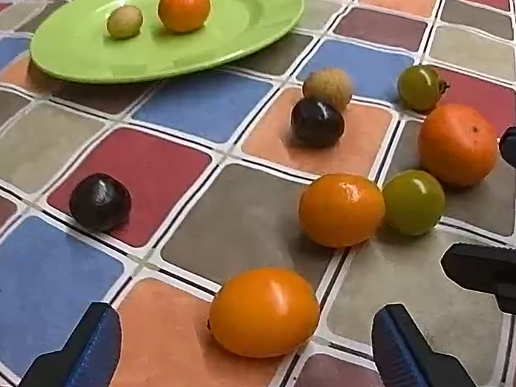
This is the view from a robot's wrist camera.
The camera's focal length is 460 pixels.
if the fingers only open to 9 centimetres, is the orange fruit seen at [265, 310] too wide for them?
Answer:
no
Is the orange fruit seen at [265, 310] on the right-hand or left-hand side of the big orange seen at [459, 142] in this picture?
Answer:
left
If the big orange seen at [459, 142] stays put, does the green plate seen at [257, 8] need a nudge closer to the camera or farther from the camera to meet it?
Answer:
closer
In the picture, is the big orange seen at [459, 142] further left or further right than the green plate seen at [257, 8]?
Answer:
right
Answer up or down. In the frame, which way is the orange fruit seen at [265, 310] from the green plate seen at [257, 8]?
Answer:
down
